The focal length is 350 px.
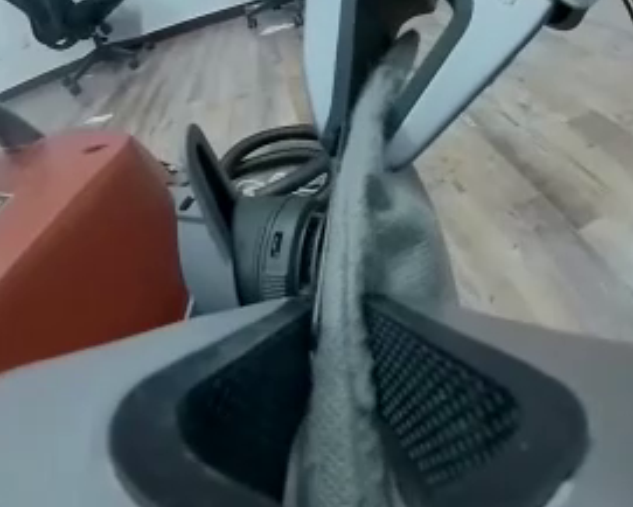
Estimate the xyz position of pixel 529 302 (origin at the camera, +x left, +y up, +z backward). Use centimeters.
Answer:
(-31.5, -8.9, -50.4)

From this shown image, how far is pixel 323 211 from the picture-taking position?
146 mm

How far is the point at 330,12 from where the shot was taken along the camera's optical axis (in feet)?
0.41

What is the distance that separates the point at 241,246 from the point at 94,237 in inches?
2.10

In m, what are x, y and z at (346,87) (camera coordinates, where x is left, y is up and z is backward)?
(-0.013, 0.067, -0.133)

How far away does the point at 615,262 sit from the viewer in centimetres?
48.5

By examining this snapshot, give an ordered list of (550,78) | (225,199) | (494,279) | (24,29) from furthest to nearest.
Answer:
(24,29)
(550,78)
(494,279)
(225,199)

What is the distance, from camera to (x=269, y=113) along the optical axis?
107.4 centimetres

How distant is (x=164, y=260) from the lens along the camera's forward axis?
0.14m

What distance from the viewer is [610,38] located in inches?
34.34

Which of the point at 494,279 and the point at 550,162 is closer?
the point at 494,279

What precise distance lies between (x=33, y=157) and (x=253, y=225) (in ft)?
0.39

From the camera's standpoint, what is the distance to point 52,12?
5.497ft

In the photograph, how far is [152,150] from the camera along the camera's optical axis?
1098mm

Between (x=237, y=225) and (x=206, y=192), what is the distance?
2.3 cm

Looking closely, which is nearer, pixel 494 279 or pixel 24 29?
pixel 494 279

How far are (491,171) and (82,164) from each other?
29.03 inches

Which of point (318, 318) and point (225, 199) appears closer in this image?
point (318, 318)

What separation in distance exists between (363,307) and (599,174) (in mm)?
747

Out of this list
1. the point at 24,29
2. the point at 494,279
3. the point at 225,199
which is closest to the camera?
the point at 225,199

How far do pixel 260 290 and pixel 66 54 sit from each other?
3349mm

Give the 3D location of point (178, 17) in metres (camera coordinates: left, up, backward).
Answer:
(1.134, 1.783, -2.241)

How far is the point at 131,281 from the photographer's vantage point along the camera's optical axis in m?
0.12
